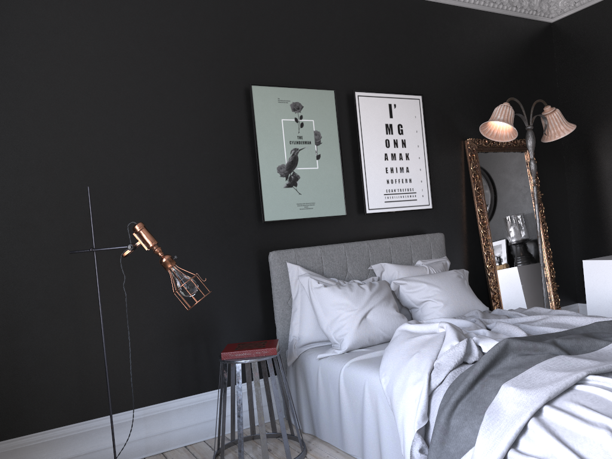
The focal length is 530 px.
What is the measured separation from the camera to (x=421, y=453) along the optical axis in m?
2.34

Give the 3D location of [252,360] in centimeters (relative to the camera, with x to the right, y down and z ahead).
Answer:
(-33, 73, 323)

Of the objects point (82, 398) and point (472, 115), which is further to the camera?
point (472, 115)

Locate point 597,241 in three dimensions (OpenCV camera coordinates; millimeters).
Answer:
(3178, 11, 5768)

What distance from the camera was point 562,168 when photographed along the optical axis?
6.00 meters

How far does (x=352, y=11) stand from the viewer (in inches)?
183

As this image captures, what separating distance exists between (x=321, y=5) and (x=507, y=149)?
2.42 m

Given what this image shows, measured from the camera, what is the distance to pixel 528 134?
4707 mm

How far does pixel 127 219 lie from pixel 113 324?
0.72 m

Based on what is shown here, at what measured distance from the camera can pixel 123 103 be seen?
365 centimetres

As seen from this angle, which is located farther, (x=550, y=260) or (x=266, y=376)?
(x=550, y=260)

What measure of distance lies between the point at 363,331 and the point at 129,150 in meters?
2.02

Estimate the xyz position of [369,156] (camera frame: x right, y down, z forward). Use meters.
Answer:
(0.55, -0.72, 4.61)

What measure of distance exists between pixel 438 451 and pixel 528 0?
525cm

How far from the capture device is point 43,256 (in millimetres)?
3368

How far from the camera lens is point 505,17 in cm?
563

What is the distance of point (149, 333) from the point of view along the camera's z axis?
12.1 feet

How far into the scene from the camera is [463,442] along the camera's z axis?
2210 mm

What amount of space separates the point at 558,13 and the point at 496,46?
1021 millimetres

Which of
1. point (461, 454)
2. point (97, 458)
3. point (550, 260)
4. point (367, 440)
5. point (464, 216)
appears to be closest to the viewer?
point (461, 454)

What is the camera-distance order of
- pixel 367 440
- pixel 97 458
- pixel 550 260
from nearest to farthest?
pixel 367 440 < pixel 97 458 < pixel 550 260

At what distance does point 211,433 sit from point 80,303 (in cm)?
131

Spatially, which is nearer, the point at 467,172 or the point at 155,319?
the point at 155,319
